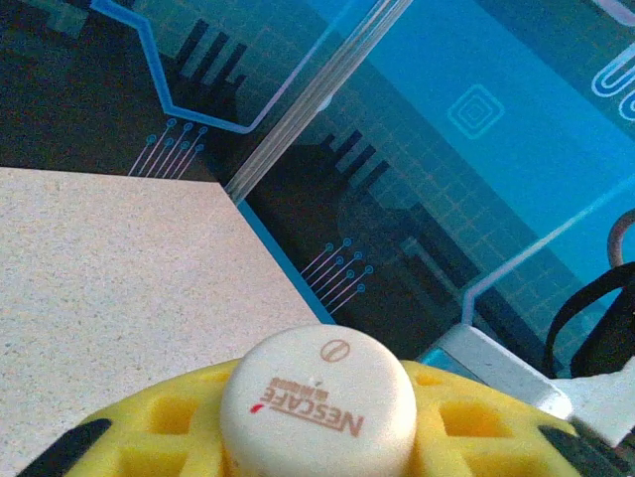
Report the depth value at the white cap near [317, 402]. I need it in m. 0.062 m
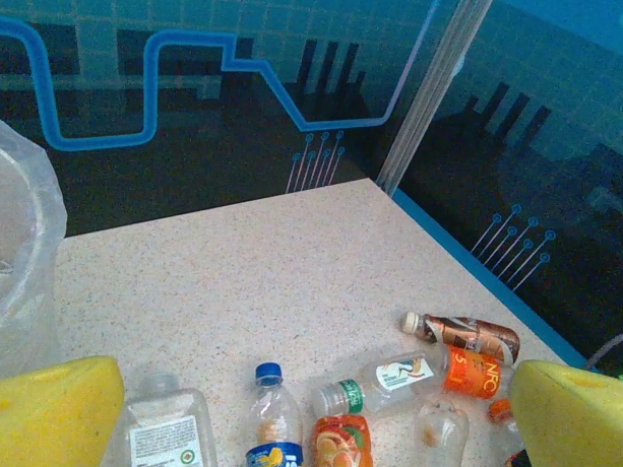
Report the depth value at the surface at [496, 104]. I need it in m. 0.715 m
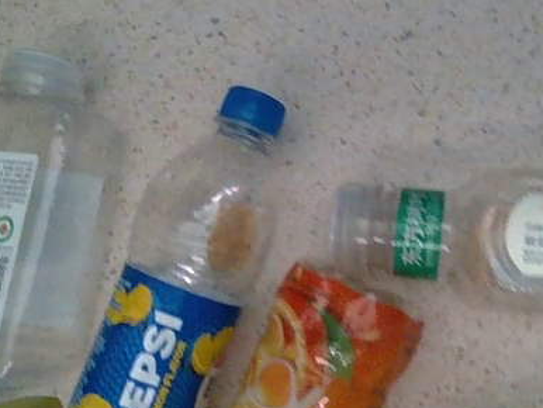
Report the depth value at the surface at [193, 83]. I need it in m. 0.315 m
